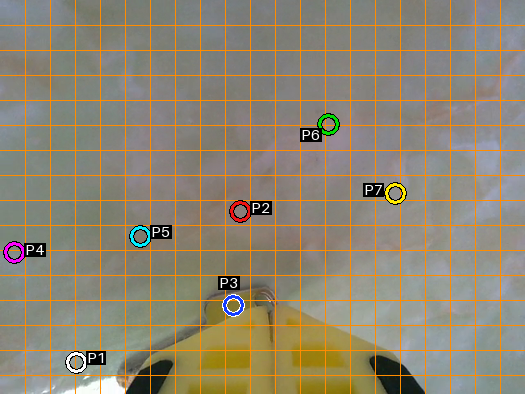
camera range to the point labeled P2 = 0.093 m
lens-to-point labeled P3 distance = 0.097 m
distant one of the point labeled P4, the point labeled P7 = The point labeled P7
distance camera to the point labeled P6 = 0.095 m
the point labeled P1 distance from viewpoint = 0.090 m
